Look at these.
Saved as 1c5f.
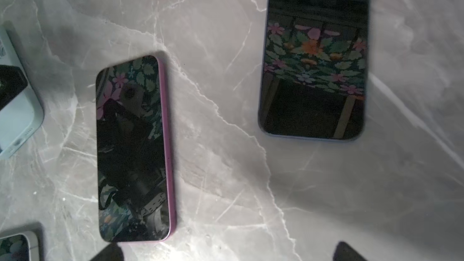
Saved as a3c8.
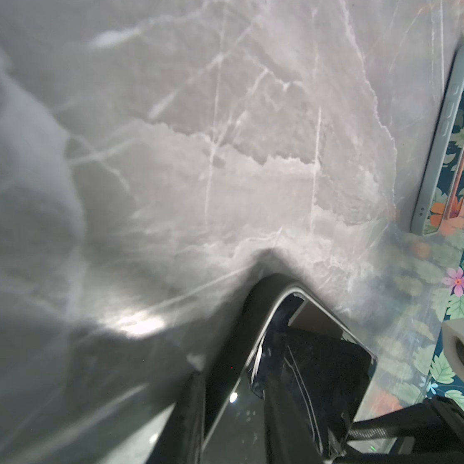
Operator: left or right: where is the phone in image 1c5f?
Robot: right
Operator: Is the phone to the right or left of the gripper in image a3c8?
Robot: right
